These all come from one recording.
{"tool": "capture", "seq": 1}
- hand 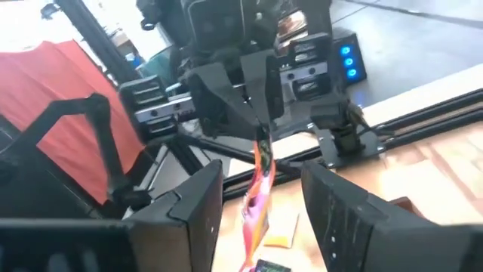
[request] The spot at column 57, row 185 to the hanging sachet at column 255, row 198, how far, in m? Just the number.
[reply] 2.485
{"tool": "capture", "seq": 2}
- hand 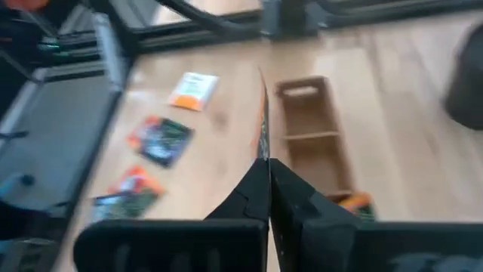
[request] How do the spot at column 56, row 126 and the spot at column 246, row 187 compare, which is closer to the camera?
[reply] spot at column 246, row 187
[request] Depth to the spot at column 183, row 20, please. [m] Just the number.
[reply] 0.576
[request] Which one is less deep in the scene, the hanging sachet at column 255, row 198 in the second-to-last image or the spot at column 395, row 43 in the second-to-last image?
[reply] hanging sachet at column 255, row 198 in the second-to-last image
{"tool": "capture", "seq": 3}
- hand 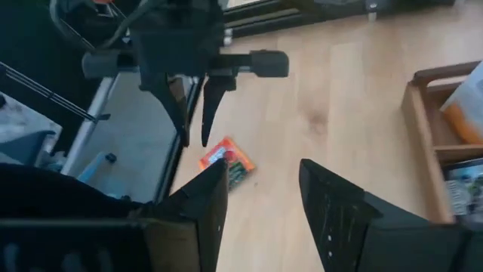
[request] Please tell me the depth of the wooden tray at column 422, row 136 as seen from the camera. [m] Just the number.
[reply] 0.243
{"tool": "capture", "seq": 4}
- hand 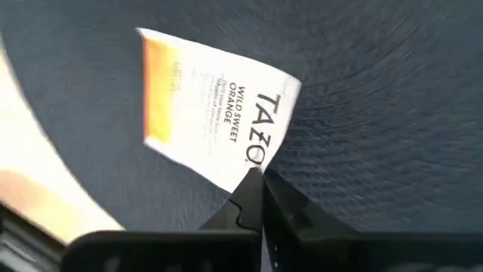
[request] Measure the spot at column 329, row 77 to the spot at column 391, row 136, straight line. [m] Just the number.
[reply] 0.037
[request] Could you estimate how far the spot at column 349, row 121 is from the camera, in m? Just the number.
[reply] 0.112
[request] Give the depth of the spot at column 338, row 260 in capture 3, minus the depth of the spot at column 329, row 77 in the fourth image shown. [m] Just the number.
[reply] -0.035
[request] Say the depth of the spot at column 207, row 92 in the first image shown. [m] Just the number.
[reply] 0.186
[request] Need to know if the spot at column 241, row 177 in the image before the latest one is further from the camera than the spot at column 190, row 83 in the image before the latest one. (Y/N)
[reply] N
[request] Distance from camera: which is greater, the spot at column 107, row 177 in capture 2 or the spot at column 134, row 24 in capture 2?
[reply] spot at column 134, row 24 in capture 2
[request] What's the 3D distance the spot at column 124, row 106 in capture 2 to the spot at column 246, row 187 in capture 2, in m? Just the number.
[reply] 0.485
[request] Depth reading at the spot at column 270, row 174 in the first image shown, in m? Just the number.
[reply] 0.141
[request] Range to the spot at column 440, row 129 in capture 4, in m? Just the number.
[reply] 0.102
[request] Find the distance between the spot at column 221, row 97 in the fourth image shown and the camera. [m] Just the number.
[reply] 0.125
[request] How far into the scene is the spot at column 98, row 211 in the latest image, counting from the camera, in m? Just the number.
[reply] 0.185
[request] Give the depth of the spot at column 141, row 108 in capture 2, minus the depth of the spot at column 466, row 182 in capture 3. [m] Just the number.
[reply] 0.251
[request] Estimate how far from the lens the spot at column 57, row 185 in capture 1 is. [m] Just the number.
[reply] 2.037
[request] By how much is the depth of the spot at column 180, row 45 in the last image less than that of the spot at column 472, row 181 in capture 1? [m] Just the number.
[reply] 0.272
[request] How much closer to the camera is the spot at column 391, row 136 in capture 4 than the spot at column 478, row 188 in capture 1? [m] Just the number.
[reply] 0.280
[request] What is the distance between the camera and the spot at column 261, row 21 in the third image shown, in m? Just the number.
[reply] 0.473
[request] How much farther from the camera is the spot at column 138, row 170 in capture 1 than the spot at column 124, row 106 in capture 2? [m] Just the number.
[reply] 2.535
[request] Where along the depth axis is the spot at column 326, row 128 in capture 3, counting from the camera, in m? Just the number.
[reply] 0.338
